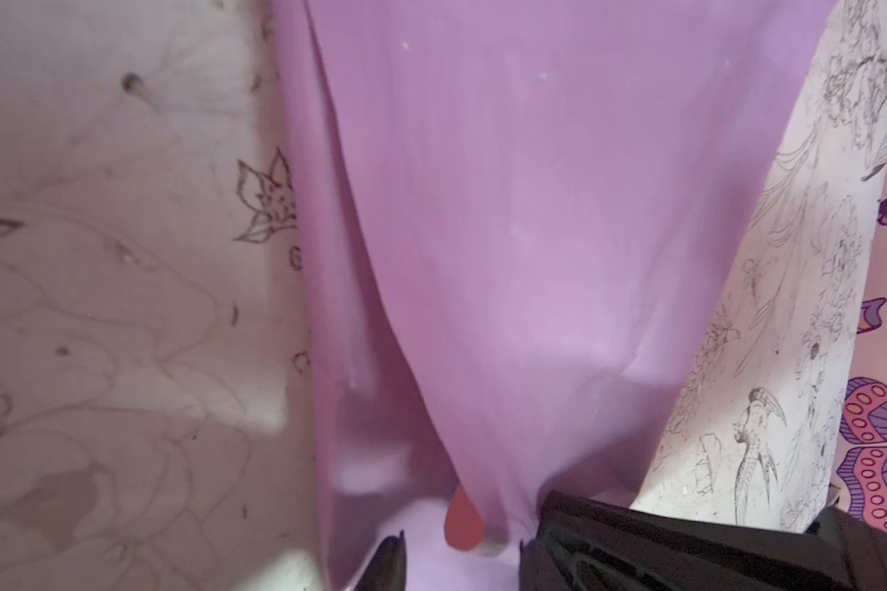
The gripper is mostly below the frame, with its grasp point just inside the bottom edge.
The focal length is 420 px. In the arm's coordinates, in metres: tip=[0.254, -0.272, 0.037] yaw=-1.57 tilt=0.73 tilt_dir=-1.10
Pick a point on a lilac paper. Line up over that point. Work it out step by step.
Lilac paper: pixel (541, 110)
Spot straight below the gripper: (400, 516)
Error right in the picture ≈ 0.028 m
Error up in the picture ≈ 0.095 m
Picture right, in the arm's axes = (cos(yaw), sin(yaw)) = (cos(-1.57), sin(-1.57)) = (0.001, -1.000)
Picture up, in the arm's axes = (-sin(yaw), cos(yaw)) = (1.000, 0.001)
Move = error right × picture right + error up × picture up = 0.028 × (0.001, -1.000) + 0.095 × (1.000, 0.001) = (0.095, -0.028) m
Goal = tip + move = (0.254, -0.272) + (0.095, -0.028) = (0.349, -0.300) m
Length of the move = √(0.095² + (-0.028)²) = 0.099 m
Lined up before moving (within 0.02 m)? 0.099 ≥ 0.02, so no
